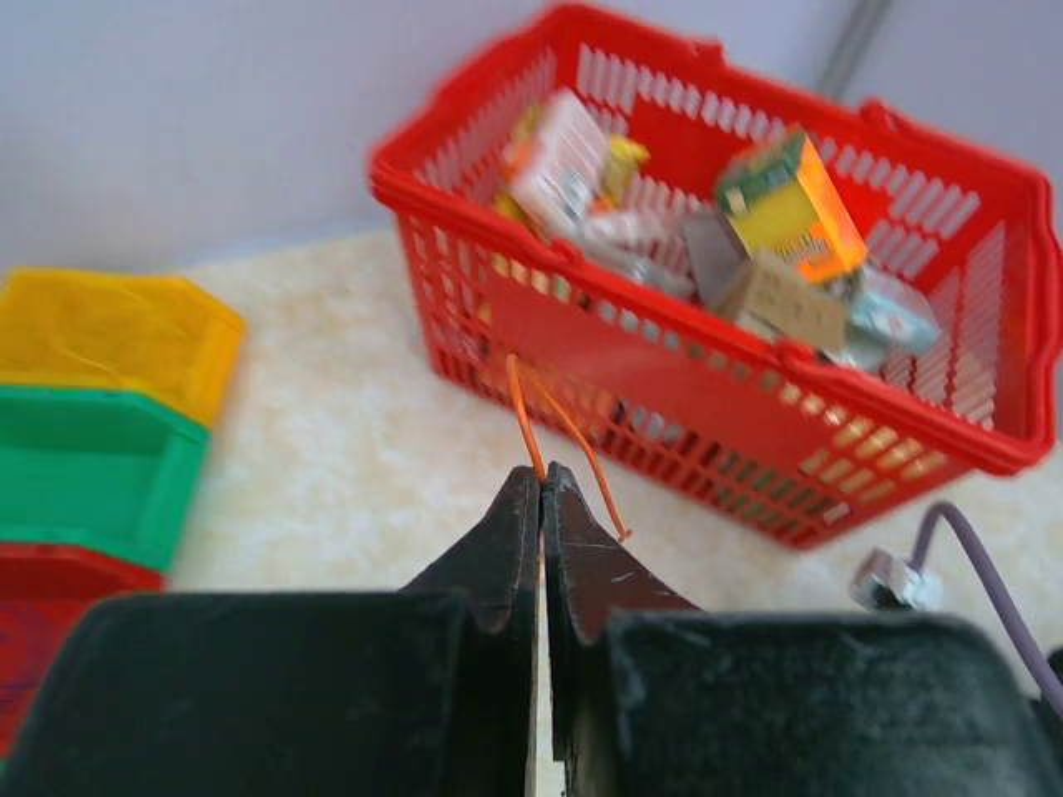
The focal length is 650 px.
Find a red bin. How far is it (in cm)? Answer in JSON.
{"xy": [799, 447], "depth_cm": 43.6}
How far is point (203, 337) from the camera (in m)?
0.56
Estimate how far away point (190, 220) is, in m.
0.64
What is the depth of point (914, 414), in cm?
35.4
